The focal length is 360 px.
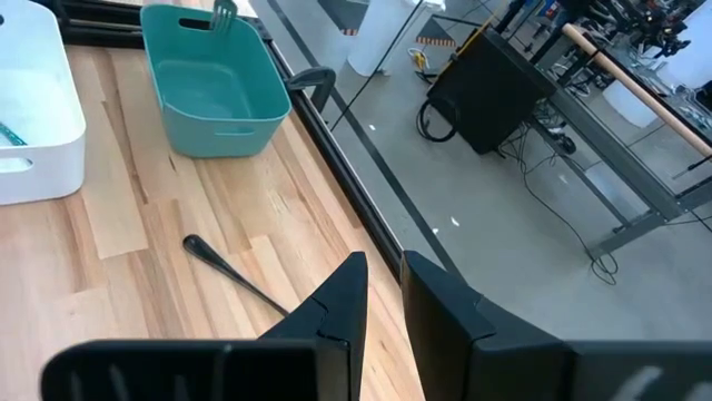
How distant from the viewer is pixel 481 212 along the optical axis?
208.4cm

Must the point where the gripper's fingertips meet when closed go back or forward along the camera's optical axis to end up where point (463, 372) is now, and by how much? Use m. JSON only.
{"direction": "back", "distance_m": 0.048}

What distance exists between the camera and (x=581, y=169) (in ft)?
8.211

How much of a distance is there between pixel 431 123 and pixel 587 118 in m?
0.952

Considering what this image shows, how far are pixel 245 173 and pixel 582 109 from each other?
2.419 metres

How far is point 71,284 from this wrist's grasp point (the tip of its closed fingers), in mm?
325

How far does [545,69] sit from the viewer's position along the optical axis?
7.847ft

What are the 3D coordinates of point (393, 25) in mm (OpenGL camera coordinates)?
(238, 1058, -2135)

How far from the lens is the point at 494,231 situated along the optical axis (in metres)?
2.035

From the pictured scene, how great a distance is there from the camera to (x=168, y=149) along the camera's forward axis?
0.427m

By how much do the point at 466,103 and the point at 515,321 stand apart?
244.4 cm

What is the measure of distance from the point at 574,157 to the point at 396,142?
1406mm

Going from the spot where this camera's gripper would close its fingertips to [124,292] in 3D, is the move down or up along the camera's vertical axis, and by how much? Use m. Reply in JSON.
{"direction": "down", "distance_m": 0.062}

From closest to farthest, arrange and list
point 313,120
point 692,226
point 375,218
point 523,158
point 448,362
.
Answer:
point 448,362 → point 375,218 → point 313,120 → point 523,158 → point 692,226

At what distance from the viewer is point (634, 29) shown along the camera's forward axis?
7.371ft

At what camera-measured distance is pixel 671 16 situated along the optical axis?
2289 millimetres

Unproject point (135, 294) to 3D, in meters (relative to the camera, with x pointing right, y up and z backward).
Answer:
(-0.197, -0.083, -0.323)

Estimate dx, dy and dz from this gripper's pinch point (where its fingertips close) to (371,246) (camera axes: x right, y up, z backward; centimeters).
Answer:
(1.3, -3.9, -36.6)

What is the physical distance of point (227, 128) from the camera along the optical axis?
40.1 cm

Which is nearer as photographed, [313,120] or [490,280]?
[313,120]

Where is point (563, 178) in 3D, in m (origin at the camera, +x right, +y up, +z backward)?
(1.631, 0.187, -2.777)

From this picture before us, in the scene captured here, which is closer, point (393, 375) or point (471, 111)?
point (393, 375)

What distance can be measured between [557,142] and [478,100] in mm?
707

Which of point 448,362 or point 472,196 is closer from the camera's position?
point 448,362

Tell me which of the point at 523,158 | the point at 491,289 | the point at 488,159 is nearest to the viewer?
the point at 491,289

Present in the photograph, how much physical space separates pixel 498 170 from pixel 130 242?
2416mm

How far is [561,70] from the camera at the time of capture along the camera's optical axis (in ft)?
8.191
